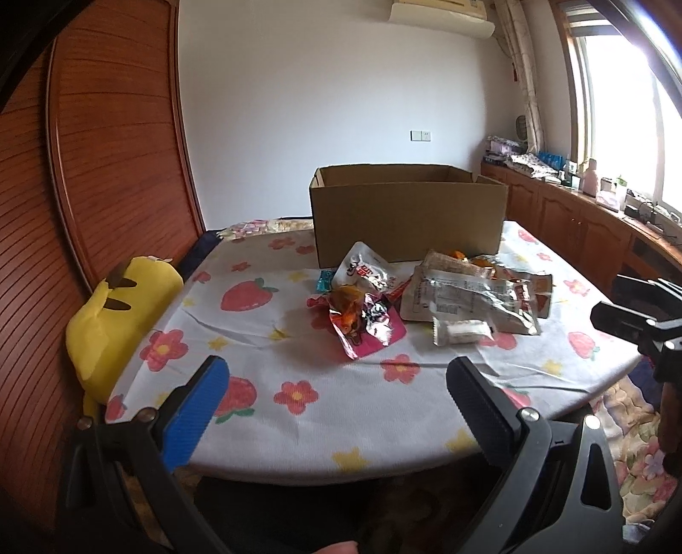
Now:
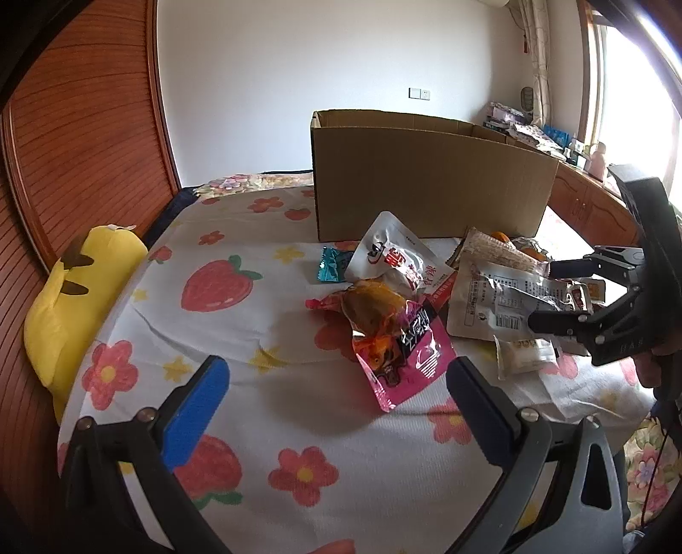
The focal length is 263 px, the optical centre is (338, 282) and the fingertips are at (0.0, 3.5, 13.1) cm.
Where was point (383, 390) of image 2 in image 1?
[351, 347]
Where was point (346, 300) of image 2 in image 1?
[331, 298]
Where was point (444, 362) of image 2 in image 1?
[396, 335]
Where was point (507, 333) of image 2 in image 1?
[446, 316]
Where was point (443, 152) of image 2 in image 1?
[412, 197]
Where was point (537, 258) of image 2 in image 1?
[483, 266]
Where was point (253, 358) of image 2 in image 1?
[270, 334]
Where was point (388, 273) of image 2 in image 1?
[360, 281]
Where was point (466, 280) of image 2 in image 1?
[415, 283]
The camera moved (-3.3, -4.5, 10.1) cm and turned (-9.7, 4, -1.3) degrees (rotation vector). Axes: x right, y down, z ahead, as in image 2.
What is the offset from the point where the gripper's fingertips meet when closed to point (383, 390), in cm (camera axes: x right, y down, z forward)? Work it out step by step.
In image 1: (351, 347)
Lens distortion: small
Without the rotation = (351, 347) rotated by (9.7, -4, 1.3) degrees = (332, 301)
Disparity in y = 301 - 390 = -89 px
Pixels from centre = 301 - 282 = 19 px
Depth = (focal length * move down - pixels from centre * move ahead) / disparity = (263 * (-4.5) - 19 * 10.1) / (-89) = (-1183.5 - 191.9) / (-89) = -1375.4 / (-89) = 15.5 cm
Right of the camera ~ 2.9 cm
Down from the camera ~ 6.8 cm
Offset = (right, down, depth) - fingertips = (2.9, 6.8, 15.5) - (0.0, 3.5, 13.1) = (2.9, 3.3, 2.4) cm
Would the fingertips close on that exact spot? no
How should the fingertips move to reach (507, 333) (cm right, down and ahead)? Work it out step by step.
In image 1: (446, 316)
Lens distortion: too large to triangulate
Depth by eye ~ 16.6 cm
Right of the camera ~ 12.8 cm
Down from the camera ~ 3.8 cm
Offset = (right, down, depth) - fingertips = (12.8, 3.8, 16.6) - (0.0, 3.5, 13.1) = (12.8, 0.3, 3.5) cm
Would the fingertips close on that exact spot? no
